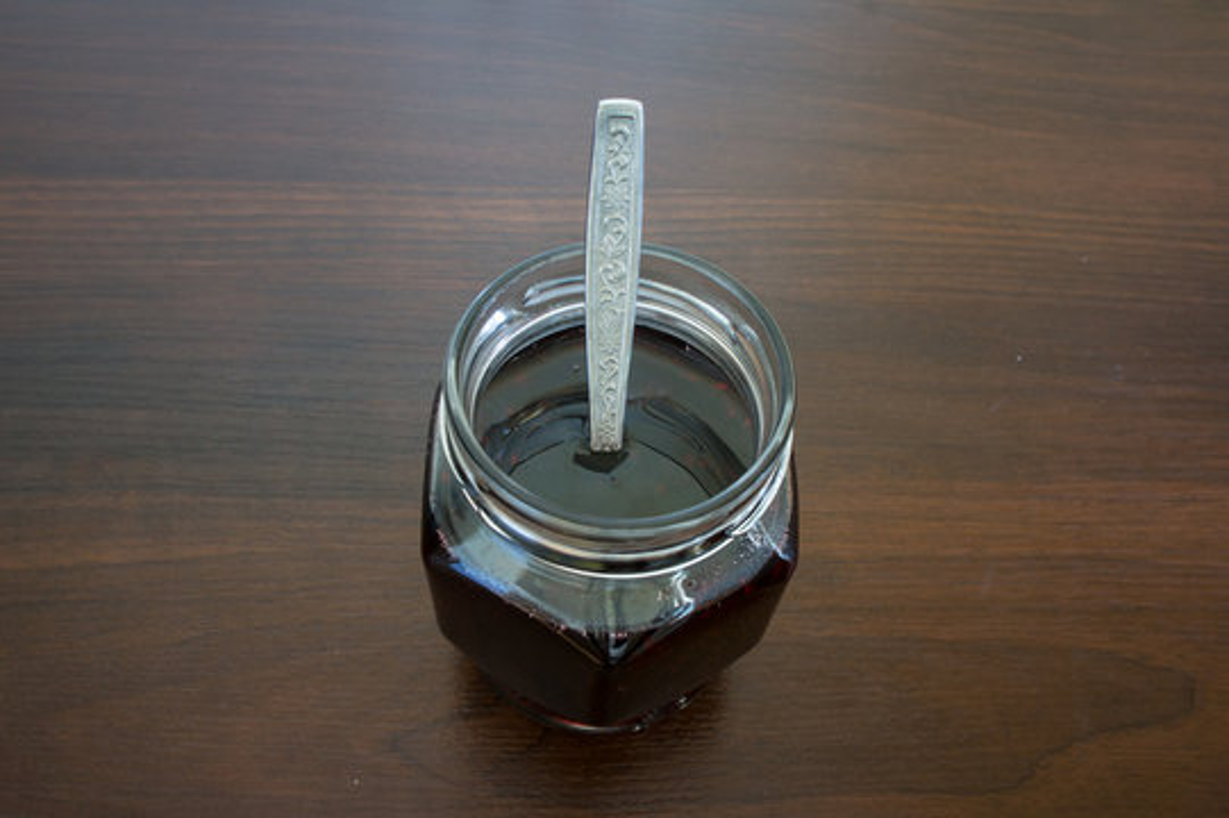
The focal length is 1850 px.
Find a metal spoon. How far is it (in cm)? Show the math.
Location: (612, 264)
Opposite edges: (603, 451), (621, 101)
Apparent size = √((621 − 603)² + (451 − 101)²) = 350 px
Actual size ≈ 6.3 cm
Depth = focal length × actual size / apparent size = 1850 × 6.3 / 350 = 33.3 cm
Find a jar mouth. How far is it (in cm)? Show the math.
Location: (623, 530)
Opposite edges: (446, 403), (791, 412)
Apparent size = √((791 − 446)² + (412 − 403)²) = 345 px
Actual size ≈ 6.2 cm
Depth = focal length × actual size / apparent size = 1850 × 6.2 / 345 = 33.2 cm
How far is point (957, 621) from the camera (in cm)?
41.1
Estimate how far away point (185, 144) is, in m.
0.47
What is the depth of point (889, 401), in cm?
43.7
